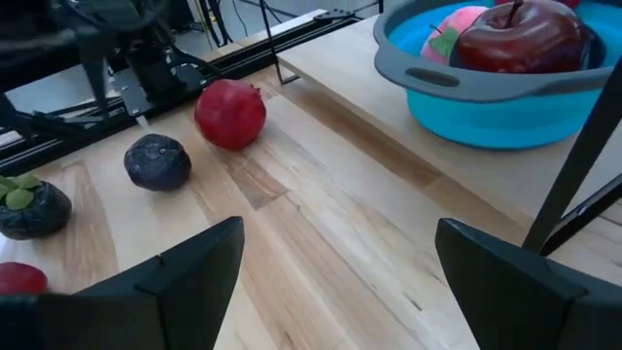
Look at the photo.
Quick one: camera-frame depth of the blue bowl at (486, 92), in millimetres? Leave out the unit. 167
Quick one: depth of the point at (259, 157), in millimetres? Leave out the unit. 368
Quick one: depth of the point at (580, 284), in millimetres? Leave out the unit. 62
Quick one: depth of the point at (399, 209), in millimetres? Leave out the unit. 279
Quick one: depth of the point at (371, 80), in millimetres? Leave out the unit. 364
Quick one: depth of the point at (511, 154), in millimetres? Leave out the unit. 242
